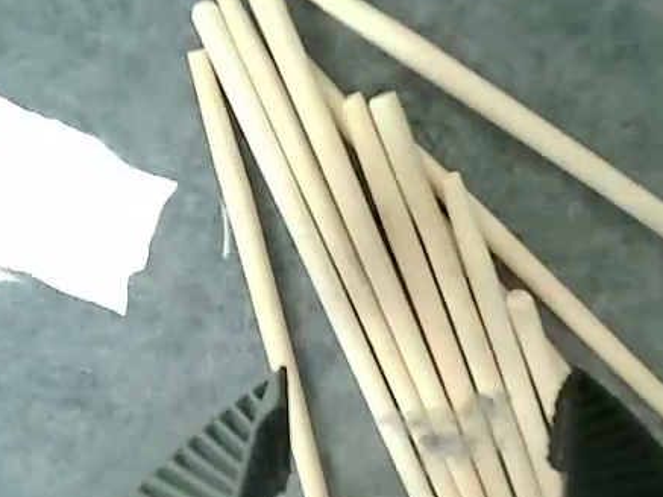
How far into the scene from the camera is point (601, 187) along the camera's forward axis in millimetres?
125

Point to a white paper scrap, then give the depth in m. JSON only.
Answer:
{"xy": [52, 203], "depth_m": 0.133}

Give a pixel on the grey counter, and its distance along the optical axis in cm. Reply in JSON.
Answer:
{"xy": [15, 415], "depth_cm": 15.8}

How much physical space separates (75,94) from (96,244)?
2.9cm

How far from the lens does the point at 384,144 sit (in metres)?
0.122

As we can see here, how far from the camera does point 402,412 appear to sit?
0.147m

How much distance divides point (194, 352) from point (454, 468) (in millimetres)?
63

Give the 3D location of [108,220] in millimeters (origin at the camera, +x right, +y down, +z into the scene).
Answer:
(-43, -5, 134)

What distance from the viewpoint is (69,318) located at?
14.5 centimetres

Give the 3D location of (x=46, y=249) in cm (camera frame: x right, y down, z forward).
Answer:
(-5.7, 0.0, 13.7)

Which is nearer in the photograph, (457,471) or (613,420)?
(613,420)

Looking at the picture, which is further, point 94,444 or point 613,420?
point 94,444

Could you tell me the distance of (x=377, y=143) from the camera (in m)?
0.122

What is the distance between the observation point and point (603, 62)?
12.1 centimetres

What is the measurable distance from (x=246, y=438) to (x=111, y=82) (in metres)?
0.067

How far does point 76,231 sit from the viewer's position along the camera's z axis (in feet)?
0.443

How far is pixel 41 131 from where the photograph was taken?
0.127 m

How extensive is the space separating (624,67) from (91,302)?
111 mm
